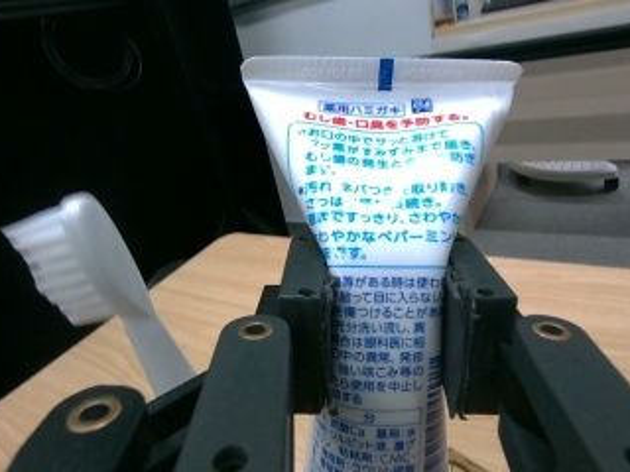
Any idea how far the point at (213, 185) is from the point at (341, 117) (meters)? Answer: About 1.456 m
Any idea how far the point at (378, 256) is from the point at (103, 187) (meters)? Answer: About 1.304 m
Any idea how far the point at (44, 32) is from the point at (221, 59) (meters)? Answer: About 0.471 m
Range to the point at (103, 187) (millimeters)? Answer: About 1231 mm
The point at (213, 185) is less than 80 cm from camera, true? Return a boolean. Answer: False
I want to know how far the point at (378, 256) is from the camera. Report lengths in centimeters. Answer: About 8.3 cm
